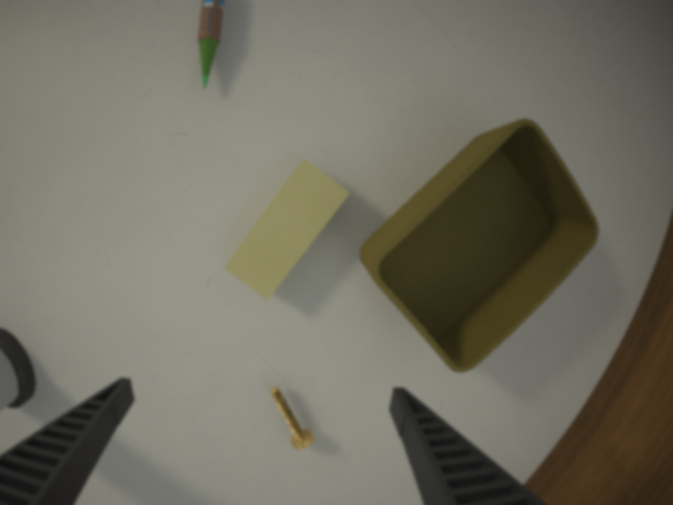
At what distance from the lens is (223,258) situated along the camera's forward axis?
0.25 meters

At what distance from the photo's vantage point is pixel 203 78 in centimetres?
21.9

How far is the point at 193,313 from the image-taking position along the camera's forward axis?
25.1cm

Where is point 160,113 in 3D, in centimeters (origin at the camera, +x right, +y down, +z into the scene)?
(-12.5, -10.7, 23.0)

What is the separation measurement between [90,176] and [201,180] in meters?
0.10

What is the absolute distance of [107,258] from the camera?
242mm

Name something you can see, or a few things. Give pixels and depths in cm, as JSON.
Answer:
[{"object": "bin", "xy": [482, 243], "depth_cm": 25.1}, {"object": "bolt", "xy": [301, 434], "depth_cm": 25.6}, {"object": "marker", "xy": [210, 27], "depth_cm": 20.9}, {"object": "block", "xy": [286, 228], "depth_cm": 22.7}]

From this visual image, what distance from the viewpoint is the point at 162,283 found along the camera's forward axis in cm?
24.7

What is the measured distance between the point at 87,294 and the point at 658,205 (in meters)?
0.53

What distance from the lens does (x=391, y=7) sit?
22.7 centimetres

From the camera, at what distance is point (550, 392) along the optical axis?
0.903 ft

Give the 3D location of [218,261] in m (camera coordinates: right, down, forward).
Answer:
(-0.084, 0.006, 0.247)

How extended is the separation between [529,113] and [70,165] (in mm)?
363

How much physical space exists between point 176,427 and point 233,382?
7.6cm

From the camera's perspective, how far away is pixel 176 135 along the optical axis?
0.23 meters
